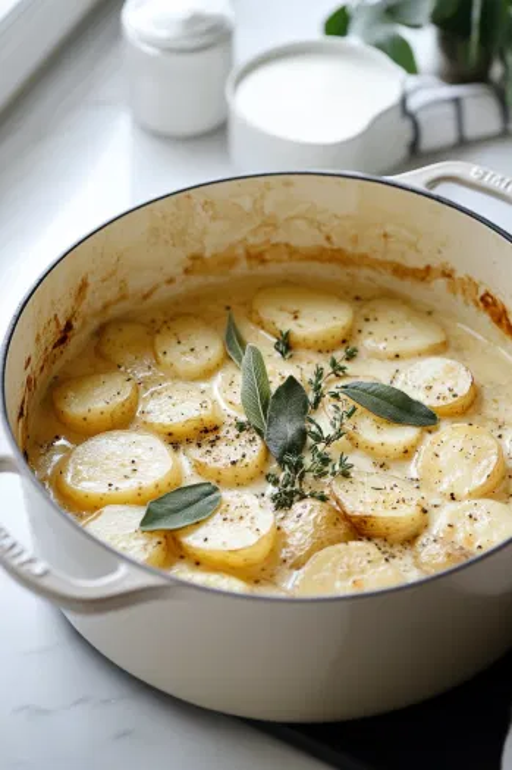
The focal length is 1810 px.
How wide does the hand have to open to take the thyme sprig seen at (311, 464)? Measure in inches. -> Approximately 1.3 in
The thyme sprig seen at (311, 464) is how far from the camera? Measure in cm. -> Approximately 89.3 cm
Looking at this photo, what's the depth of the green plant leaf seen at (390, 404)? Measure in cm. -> Approximately 91.6 cm
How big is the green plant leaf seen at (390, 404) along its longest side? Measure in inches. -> Approximately 2.0 in
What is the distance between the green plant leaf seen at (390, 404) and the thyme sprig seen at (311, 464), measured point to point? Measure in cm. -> Approximately 5.5 cm
